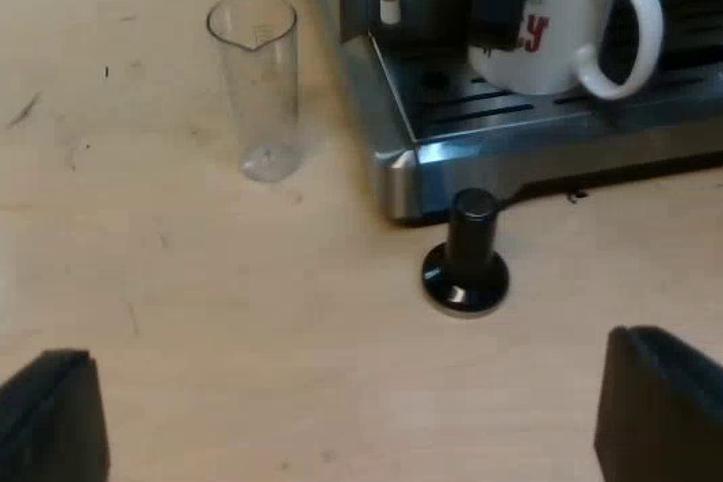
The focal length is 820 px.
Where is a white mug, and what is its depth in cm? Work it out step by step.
Position in the image: (565, 20)
Opposite edges: (469, 60), (660, 2)
Apparent size = √((660 − 469)² + (60 − 2)²) = 200 px
True size ≈ 11.9 cm
Depth = focal length × true size ÷ apparent size = 820 × 11.9 ÷ 200 = 48.8 cm
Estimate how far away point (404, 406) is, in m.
0.42
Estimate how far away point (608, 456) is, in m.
0.12
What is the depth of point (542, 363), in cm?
43.5
